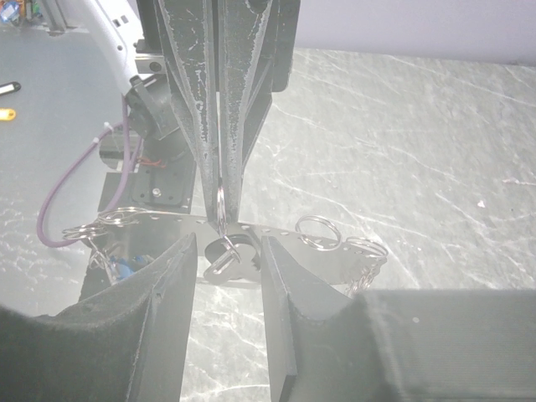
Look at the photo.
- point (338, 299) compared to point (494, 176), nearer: point (338, 299)
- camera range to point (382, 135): 61.3 centimetres
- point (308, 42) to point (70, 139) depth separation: 17.9 centimetres
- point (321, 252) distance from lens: 18.5 centimetres
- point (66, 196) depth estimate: 49.4 centimetres
